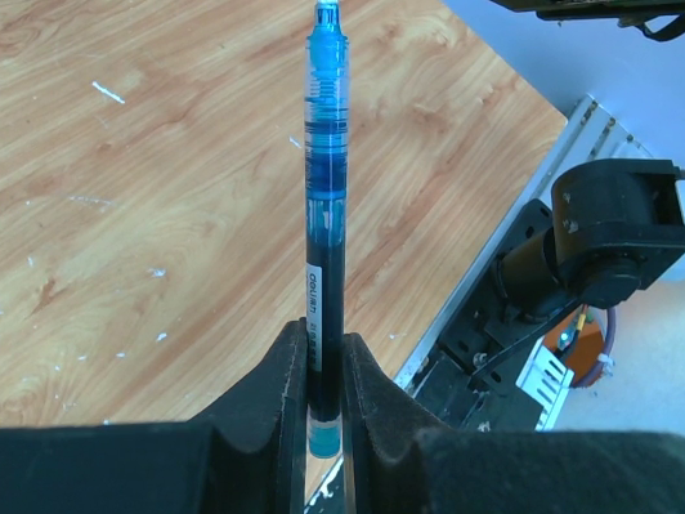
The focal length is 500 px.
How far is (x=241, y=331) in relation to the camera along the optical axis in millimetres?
332

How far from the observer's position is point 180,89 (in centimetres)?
39.1

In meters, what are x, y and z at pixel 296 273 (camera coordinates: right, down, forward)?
(-0.033, 0.012, 0.366)

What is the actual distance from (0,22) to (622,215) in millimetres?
439

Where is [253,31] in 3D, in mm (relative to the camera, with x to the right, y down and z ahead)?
(-79, -197, 445)

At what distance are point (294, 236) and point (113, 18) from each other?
223 millimetres

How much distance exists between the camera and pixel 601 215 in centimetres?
31.4

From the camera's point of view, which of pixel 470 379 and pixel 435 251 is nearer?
pixel 470 379

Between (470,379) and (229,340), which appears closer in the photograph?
(229,340)

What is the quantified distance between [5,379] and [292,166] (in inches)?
9.57

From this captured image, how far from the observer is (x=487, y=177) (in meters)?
0.489

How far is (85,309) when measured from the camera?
0.299 meters

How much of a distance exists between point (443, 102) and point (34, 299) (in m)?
0.399

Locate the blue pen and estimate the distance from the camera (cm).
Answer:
(322, 197), 11.3 cm

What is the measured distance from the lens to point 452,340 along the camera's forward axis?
388 mm

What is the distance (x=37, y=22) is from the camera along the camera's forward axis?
1.198ft

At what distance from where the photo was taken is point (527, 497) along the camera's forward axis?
0.100 feet

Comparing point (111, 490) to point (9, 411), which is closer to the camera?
point (111, 490)
